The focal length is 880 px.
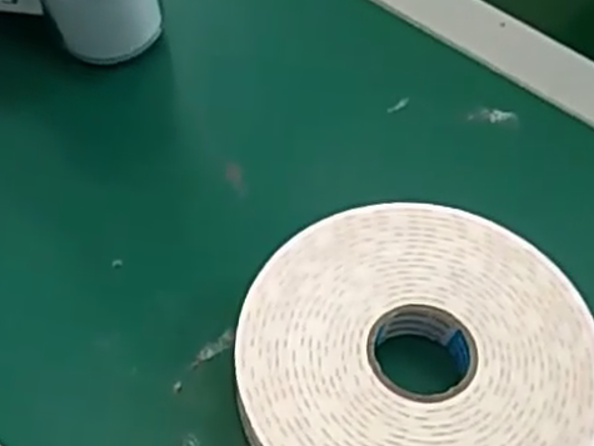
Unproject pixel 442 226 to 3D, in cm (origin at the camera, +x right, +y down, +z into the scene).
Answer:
(6.2, 0.2, 37.6)

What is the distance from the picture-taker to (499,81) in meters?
0.454

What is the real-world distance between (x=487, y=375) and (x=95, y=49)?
0.794 ft

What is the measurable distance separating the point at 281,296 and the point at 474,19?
22.0cm

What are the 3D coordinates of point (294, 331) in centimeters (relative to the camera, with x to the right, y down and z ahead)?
(-0.1, 4.3, 34.2)

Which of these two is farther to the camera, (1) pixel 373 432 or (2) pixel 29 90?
(2) pixel 29 90

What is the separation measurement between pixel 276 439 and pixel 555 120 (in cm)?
22.8

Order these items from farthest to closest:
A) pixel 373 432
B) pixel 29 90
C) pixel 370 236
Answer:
1. pixel 29 90
2. pixel 370 236
3. pixel 373 432

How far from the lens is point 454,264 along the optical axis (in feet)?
1.203

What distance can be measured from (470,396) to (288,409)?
0.070 m

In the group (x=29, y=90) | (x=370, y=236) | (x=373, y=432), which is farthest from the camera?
(x=29, y=90)

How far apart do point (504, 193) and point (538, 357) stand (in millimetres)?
106

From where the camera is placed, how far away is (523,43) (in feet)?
1.591

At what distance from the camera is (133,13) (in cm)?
42.5

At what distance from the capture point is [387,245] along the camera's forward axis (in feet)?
1.211

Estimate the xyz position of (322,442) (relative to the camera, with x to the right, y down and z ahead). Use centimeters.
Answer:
(0.9, 8.1, 31.5)

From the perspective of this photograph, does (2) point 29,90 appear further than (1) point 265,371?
Yes

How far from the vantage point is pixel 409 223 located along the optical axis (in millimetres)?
375

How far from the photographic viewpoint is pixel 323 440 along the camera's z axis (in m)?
0.316

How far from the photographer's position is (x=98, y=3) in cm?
40.3

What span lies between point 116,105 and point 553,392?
0.252 meters

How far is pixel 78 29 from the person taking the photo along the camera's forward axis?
42.3 cm

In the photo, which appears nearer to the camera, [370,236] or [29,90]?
[370,236]
